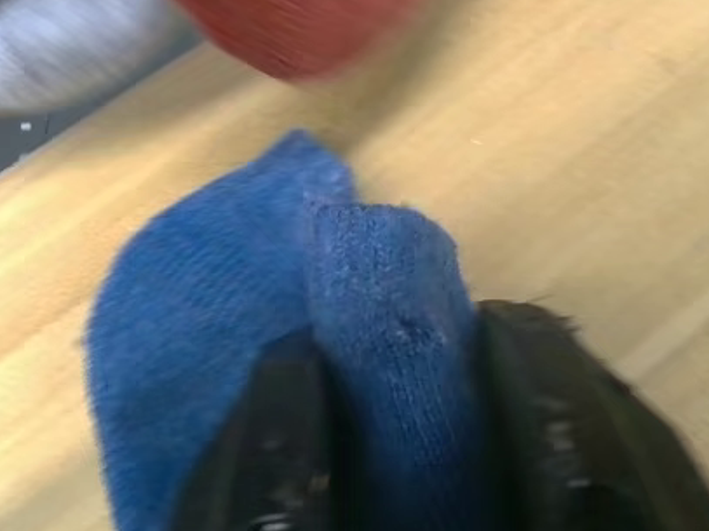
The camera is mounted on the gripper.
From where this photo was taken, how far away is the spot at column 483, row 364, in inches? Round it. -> 3 in
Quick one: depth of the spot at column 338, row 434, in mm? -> 86 mm
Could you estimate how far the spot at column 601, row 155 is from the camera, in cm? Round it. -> 13 cm
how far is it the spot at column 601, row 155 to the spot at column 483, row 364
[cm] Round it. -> 6 cm
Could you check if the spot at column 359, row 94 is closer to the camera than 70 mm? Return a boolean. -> false
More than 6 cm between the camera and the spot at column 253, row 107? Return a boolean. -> true
